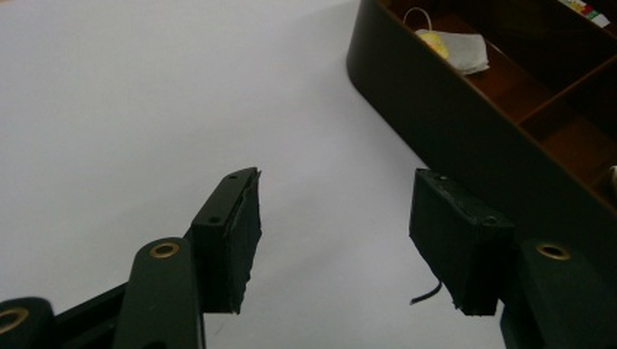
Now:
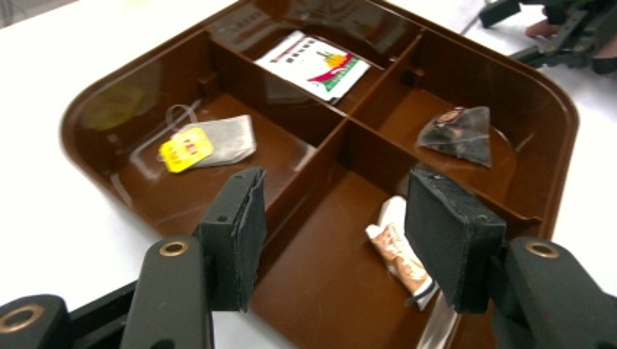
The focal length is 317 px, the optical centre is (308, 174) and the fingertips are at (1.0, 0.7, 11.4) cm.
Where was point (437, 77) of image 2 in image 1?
out of view
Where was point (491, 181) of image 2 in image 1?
out of view
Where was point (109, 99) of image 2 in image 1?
out of view
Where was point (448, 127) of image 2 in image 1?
out of view
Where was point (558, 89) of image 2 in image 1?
out of view
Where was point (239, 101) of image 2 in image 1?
[466, 23]
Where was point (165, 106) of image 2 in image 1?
[406, 6]
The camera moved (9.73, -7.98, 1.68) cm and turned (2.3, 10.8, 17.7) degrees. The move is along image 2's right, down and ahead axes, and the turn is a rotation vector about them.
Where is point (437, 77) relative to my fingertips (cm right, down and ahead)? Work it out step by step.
Same point in image 1: out of view, so can't triangulate
Depth ~ 27.9 cm
Right of the camera = (x - centre x) * depth / focal length = (437 - 308) * 27.9 / 317 = 11.4 cm
Down from the camera = (y - centre y) * depth / focal length = (77 - 174) * 27.9 / 317 = -8.5 cm
From the fingertips = (right, down, depth) - fingertips = (11.4, -8.5, 27.9) - (1.0, 0.7, 11.4) = (10.4, -9.2, 16.5) cm
If I closed now, would that point be between the fingertips? no
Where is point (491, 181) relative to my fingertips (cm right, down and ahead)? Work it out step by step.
Same point in image 1: out of view, so can't triangulate
Depth ~ 24.8 cm
Right of the camera = (x - centre x) * depth / focal length = (491 - 308) * 24.8 / 317 = 14.3 cm
Down from the camera = (y - centre y) * depth / focal length = (181 - 174) * 24.8 / 317 = 0.5 cm
From the fingertips = (right, down, depth) - fingertips = (14.3, 0.5, 24.8) - (1.0, 0.7, 11.4) = (13.3, -0.2, 13.4) cm
If I closed now, would that point be between the fingertips? no
